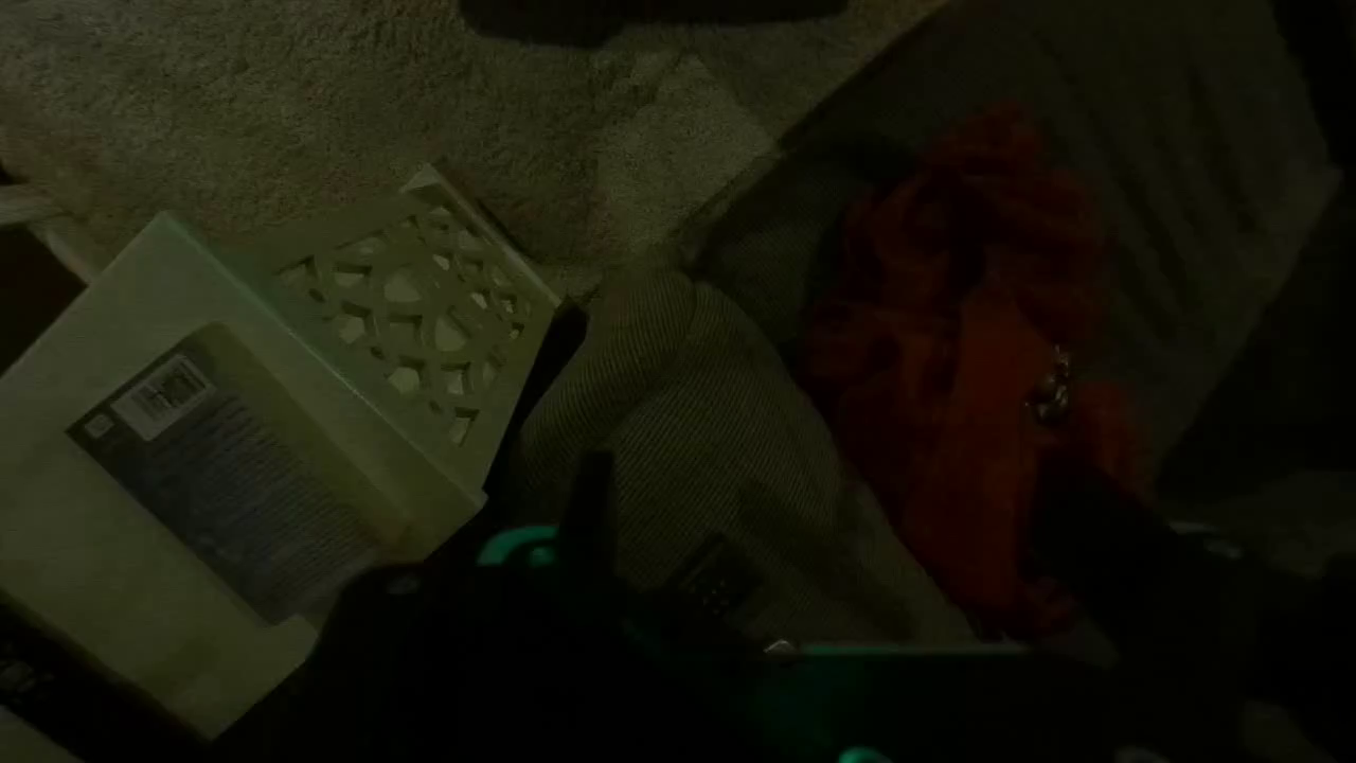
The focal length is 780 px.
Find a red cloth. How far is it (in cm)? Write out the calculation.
Pixel: (953, 305)
Edges: (862, 472), (1096, 318)
Size in pixels = √((1096 − 862)² + (472 − 318)²) = 280 px
Real size ≈ 29.3 cm
Depth = focal length × real size / size in pixels = 780 × 29.3 / 280 = 81.6 cm
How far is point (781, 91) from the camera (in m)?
0.832
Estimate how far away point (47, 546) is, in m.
0.507
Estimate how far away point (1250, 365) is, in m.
0.889
